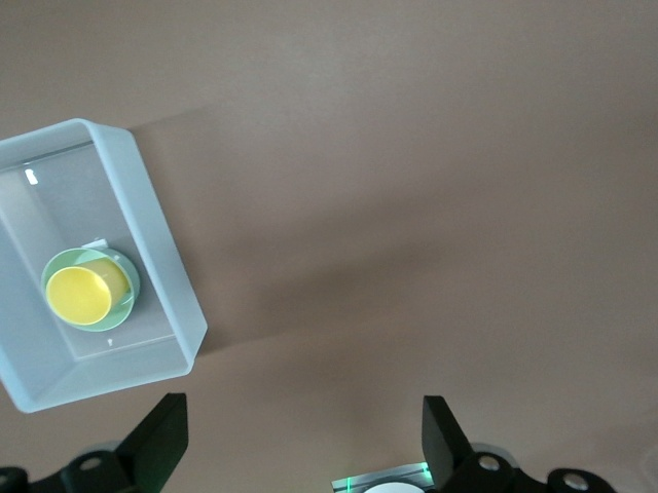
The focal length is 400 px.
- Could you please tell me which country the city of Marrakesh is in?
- Morocco
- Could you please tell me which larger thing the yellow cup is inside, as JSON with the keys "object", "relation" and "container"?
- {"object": "yellow cup", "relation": "in", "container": "pale blue bin"}
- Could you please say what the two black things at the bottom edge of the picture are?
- Gripper fingers
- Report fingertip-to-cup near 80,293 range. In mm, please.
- 435mm
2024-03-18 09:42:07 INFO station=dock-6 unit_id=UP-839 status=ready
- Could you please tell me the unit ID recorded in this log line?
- UP-839
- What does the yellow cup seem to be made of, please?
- The yellow cup seems to be made of plastic.
